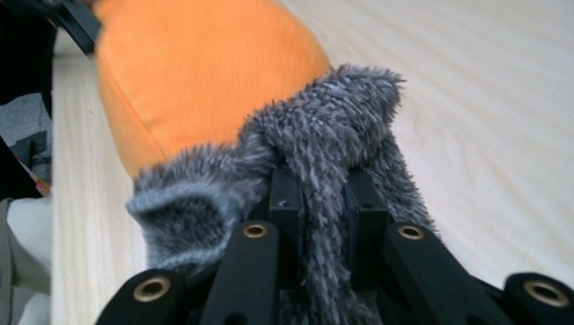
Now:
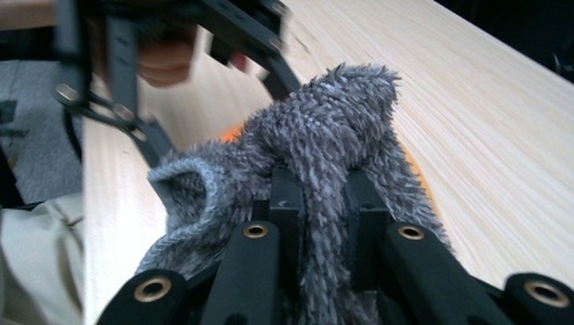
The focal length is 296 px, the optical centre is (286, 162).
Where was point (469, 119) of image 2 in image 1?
[452, 13]
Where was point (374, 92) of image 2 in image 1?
moved
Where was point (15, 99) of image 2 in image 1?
[44, 130]
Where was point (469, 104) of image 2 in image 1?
[452, 0]
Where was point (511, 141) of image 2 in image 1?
[504, 23]
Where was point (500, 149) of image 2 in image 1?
[491, 33]
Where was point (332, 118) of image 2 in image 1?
moved
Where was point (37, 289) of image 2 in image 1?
[46, 259]
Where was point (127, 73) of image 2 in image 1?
out of view
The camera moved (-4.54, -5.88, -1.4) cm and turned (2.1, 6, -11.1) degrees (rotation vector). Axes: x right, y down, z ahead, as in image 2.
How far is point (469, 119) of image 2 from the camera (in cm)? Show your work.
Same point in image 1: (452, 13)
Lens distortion: small
Corrected for the turn = (452, 13) rotated by (-2.1, -6, 11.1) degrees = (434, 63)
Disparity in y = 63 − 119 = -56 px
Pixels from centre = 63 − 162 = -99 px
Depth = (focal length × move down − pixels from centre × move ahead) / disparity = (296 × (-5.88) − (-99) × (-1.4)) / (-56) = (-1740.48 − 138.6) / (-56) = -1879.08 / (-56) = 33.6 cm
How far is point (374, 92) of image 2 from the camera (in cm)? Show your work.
Same point in image 1: it moved, so can't triangulate
Depth by eye ≈ 9.2 cm
